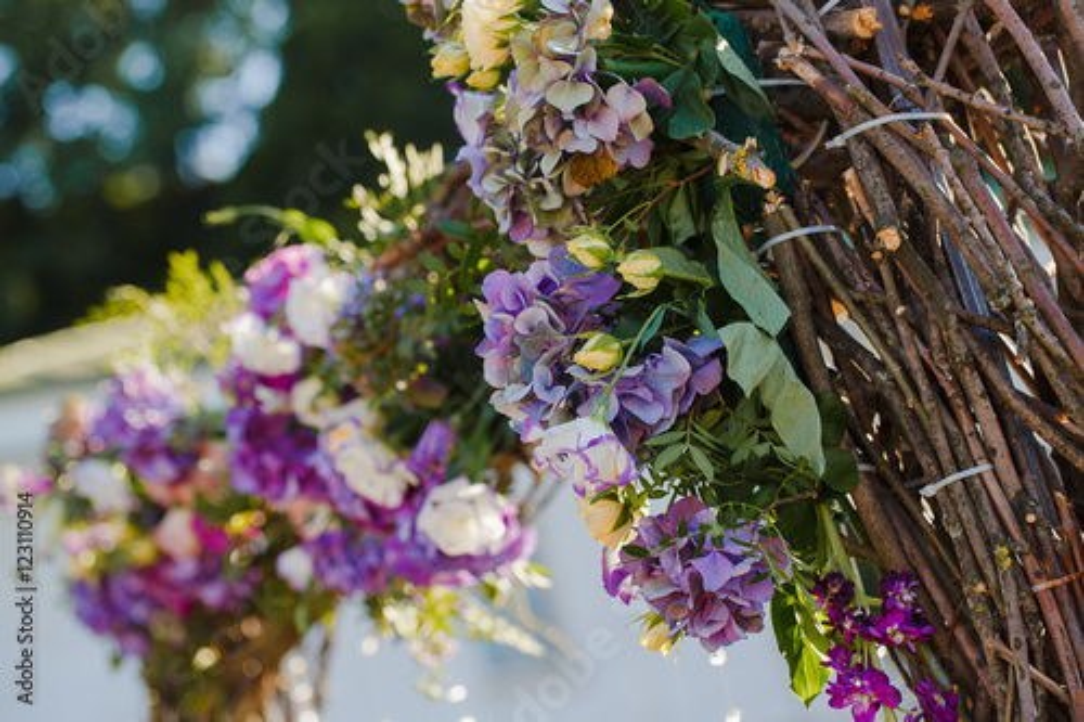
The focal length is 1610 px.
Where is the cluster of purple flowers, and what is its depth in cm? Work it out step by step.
Pixel: (551, 345)
Endpoints: (478, 304), (692, 402)
Size in pixels = sqrt((692 - 478)**2 + (402 - 304)**2) = 235 px
Physical size ~ 16.6 cm
Distance from the camera = focal length * physical size / size in pixels = 1610 * 16.6 / 235 = 113.7 cm
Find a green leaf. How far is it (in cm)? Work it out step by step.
Pixel: (744, 272)
Endpoints: (720, 194), (775, 334)
Size in pixels = sqrt((775 - 720)**2 + (334 - 194)**2) = 150 px
Physical size ~ 10.6 cm
Distance from the camera = focal length * physical size / size in pixels = 1610 * 10.6 / 150 = 113.8 cm
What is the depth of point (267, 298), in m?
2.014
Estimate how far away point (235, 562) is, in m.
2.437
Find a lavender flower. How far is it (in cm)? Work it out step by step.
Pixel: (703, 573)
Endpoints: (638, 534), (762, 608)
Size in pixels = sqrt((762 - 638)**2 + (608 - 534)**2) = 144 px
Physical size ~ 9.9 cm
Distance from the camera = focal length * physical size / size in pixels = 1610 * 9.9 / 144 = 110.7 cm
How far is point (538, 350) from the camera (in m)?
1.134
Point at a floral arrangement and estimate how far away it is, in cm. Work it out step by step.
Pixel: (291, 467)
Endpoints: (96, 632), (473, 280)
Size in pixels = sqrt((473 - 96)**2 + (632 - 280)**2) = 516 px
Physical size ~ 65.5 cm
Distance from the camera = focal length * physical size / size in pixels = 1610 * 65.5 / 516 = 204.4 cm
